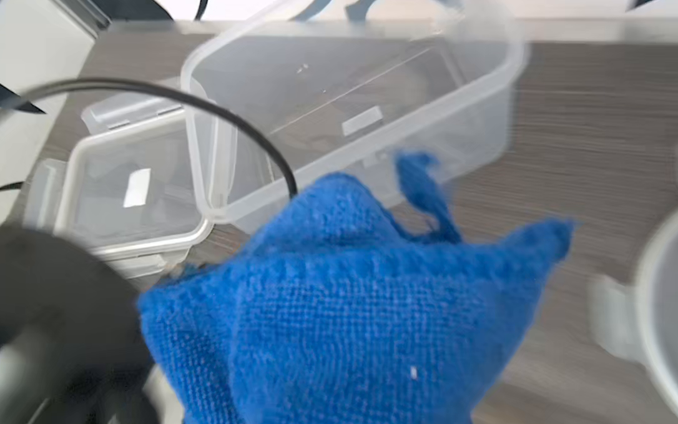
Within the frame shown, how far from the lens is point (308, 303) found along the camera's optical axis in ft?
0.219

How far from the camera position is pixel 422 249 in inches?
2.74

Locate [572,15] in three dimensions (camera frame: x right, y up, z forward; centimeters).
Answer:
(18.7, 14.6, 34.3)

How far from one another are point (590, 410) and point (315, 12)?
401 millimetres

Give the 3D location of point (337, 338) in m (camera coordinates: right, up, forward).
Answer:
(0.000, -0.019, 0.066)

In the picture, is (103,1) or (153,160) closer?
(153,160)

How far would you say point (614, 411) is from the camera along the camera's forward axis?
0.237 meters

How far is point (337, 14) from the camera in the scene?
439 mm

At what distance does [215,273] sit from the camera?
0.074m

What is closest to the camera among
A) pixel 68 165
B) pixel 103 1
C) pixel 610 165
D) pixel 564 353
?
pixel 564 353

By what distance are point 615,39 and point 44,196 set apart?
60.7 centimetres

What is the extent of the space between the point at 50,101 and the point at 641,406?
2.307 ft

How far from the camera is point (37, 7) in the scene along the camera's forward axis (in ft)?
1.787

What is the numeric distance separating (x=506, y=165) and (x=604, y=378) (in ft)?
0.474

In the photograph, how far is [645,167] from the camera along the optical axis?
0.915 feet

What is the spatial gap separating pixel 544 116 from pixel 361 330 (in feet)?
1.000

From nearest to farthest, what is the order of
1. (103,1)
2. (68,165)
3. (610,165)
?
1. (610,165)
2. (68,165)
3. (103,1)

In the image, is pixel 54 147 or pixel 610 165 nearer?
pixel 610 165

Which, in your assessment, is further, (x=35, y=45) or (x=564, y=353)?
(x=35, y=45)

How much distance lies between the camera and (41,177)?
529 millimetres

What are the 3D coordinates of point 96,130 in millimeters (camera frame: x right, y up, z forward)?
(-302, 94, 518)

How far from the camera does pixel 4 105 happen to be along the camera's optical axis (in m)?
0.538

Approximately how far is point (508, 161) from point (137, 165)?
0.384 meters
